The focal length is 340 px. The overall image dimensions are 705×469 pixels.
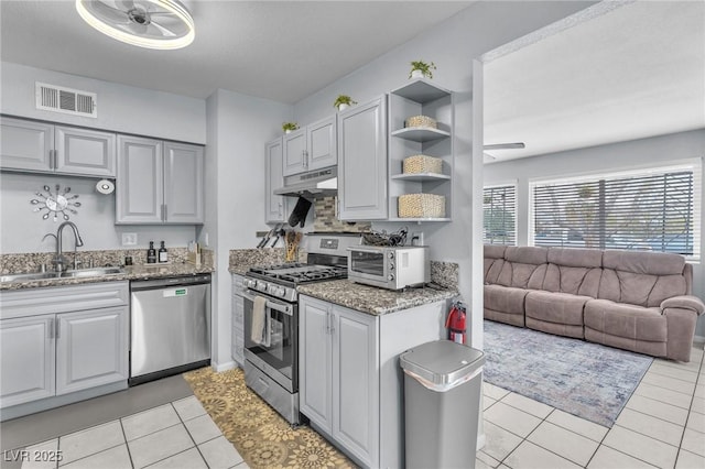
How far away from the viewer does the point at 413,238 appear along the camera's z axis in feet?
7.88

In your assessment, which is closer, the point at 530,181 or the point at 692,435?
the point at 692,435

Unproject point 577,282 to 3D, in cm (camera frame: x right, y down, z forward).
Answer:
(311, 66, 469)

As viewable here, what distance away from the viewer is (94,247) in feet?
10.8

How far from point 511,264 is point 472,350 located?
4.12m

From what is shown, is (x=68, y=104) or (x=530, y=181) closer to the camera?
(x=68, y=104)

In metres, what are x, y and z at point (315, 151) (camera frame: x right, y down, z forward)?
(-0.31, -0.70, 2.85)

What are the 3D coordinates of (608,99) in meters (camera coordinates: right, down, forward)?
(2.48, -1.31, 3.29)

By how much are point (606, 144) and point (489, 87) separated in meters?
2.91

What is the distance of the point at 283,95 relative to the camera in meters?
3.53

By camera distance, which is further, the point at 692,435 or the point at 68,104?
the point at 68,104

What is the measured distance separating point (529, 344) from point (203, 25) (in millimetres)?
4475

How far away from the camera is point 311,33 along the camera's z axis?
2.40 m

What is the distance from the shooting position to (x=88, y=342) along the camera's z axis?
107 inches

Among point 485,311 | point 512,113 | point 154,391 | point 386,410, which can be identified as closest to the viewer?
point 386,410

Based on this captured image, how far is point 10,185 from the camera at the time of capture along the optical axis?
2.95 metres

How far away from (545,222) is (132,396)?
5.97 m

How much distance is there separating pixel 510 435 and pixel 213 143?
3541mm

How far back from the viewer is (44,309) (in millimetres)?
2537

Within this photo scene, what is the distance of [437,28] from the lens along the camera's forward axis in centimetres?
227

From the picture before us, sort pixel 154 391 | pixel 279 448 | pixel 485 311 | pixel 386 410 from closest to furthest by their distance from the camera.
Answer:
pixel 386 410
pixel 279 448
pixel 154 391
pixel 485 311

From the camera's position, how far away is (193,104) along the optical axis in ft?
11.7

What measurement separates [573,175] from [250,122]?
4740mm
